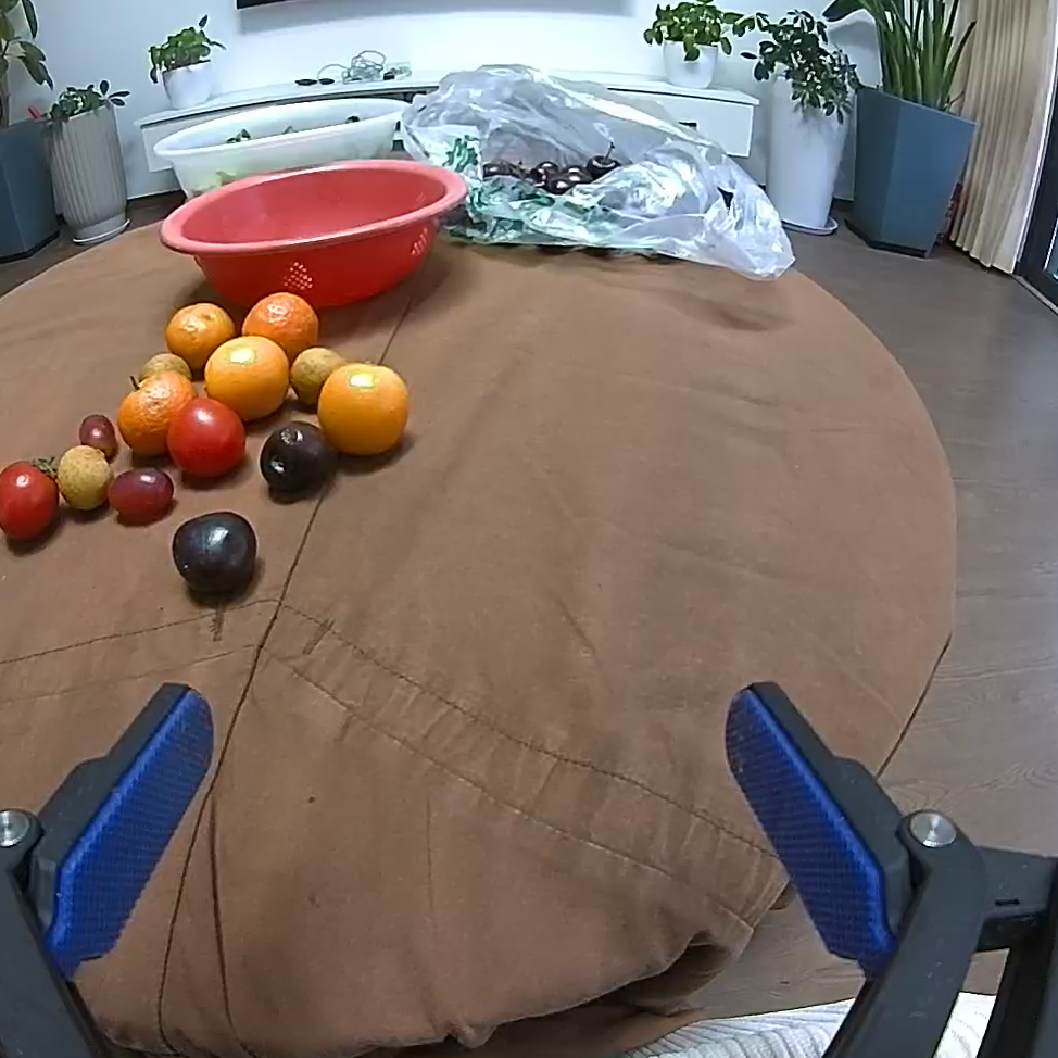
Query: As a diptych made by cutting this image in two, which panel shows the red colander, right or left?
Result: Left
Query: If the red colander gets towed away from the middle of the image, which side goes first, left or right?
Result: Left
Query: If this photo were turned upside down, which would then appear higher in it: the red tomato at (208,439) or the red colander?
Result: The red tomato
